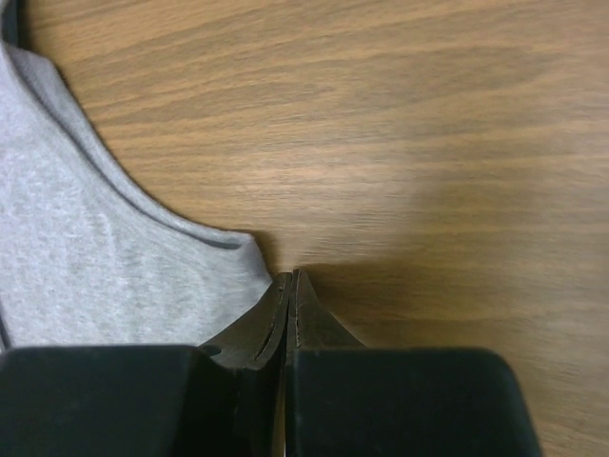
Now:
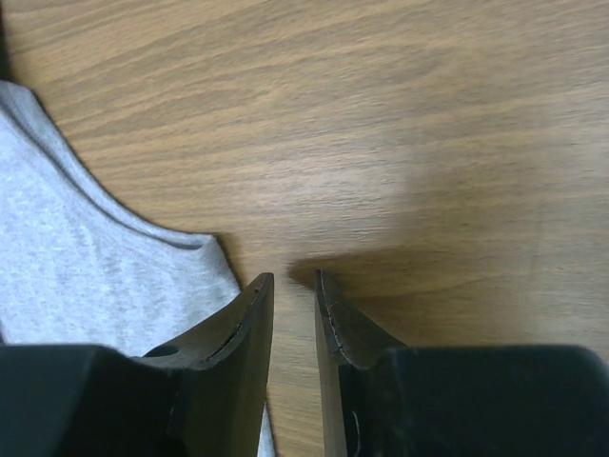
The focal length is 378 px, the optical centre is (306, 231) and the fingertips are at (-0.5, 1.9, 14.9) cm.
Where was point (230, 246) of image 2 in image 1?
[268, 247]
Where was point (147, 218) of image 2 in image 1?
[179, 213]
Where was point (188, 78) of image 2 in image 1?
[241, 67]
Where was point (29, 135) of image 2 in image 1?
[49, 112]
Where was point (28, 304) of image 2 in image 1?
[34, 291]
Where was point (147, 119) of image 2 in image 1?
[189, 108]
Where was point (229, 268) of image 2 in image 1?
[267, 271]
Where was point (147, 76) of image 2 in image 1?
[191, 62]
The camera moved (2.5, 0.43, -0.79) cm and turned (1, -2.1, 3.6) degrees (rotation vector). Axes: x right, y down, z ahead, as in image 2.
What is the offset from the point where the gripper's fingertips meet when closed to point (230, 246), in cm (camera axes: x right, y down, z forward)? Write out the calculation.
Match in image 1: (268, 247)
Lens distortion: small
Without the rotation = (268, 247) rotated by (-1, 2.1, -3.6) degrees = (283, 255)
Parallax in x = 283 - 230 = 53 px
Pixels from centre = 283 - 306 = -23 px
Depth = (focal length * move right - pixels from centre * move ahead) / parallax = (378 * 2.5 - (-23) * (-0.79)) / 53 = (945 - 18.17) / 53 = 926.83 / 53 = 17.5 cm
Right of the camera = (x - centre x) * depth / focal length = (230 - 306) * 17.5 / 378 = -3.5 cm
Down from the camera = (y - centre y) * depth / focal length = (246 - 231) * 17.5 / 378 = 0.7 cm
Offset = (right, down, depth) - fingertips = (-3.5, 0.7, 17.5) - (-0.5, 1.9, 14.9) = (-3.0, -1.2, 2.6) cm
If I closed now, would that point be between the fingertips? no
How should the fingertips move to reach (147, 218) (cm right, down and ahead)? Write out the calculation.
Match in image 1: (179, 213)
Lens distortion: small
Without the rotation = (179, 213) rotated by (-1, 2.1, -3.6) degrees = (194, 227)
Parallax in x = 194 - 147 = 47 px
Pixels from centre = 194 - 306 = -112 px
Depth = (focal length * move right - pixels from centre * move ahead) / parallax = (378 * 2.5 - (-112) * (-0.79)) / 47 = (945 - 88.48) / 47 = 856.52 / 47 = 18.2 cm
Right of the camera = (x - centre x) * depth / focal length = (147 - 306) * 18.2 / 378 = -7.7 cm
Down from the camera = (y - centre y) * depth / focal length = (218 - 231) * 18.2 / 378 = -0.6 cm
Offset = (right, down, depth) - fingertips = (-7.7, -0.6, 18.2) - (-0.5, 1.9, 14.9) = (-7.2, -2.5, 3.3) cm
If I closed now, would that point be between the fingertips? no
